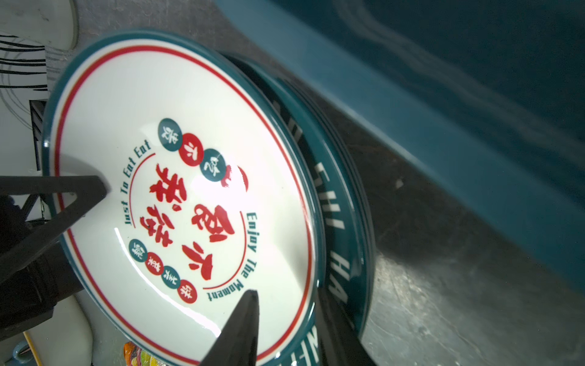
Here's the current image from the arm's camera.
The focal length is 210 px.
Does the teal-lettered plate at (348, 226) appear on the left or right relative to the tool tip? right
